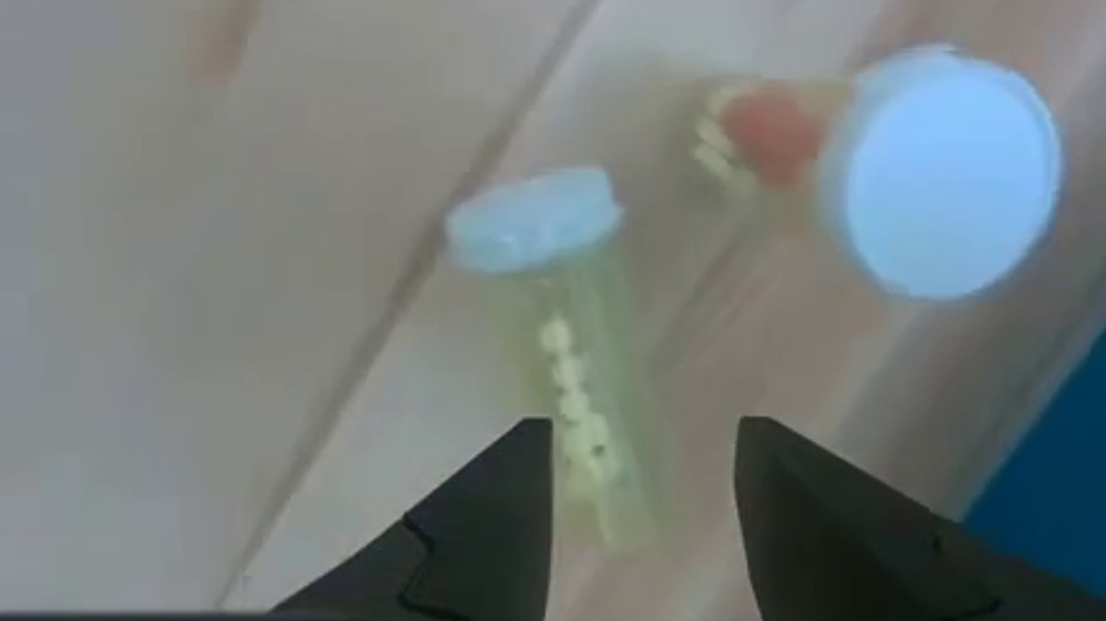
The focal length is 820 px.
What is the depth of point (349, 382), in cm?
14.5
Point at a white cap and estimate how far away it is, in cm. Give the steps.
Position in the image: (938, 162)
Edges: (887, 289), (993, 65)
Apparent span = √((993 − 887)² + (289 − 65)²) = 248 px
Actual span ≈ 2.7 cm
Depth = focal length × actual span / apparent span = 820 × 2.7 / 248 = 8.9 cm
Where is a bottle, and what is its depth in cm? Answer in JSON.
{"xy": [584, 364], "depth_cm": 15.3}
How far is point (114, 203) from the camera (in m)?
0.130
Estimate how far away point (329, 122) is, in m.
0.133
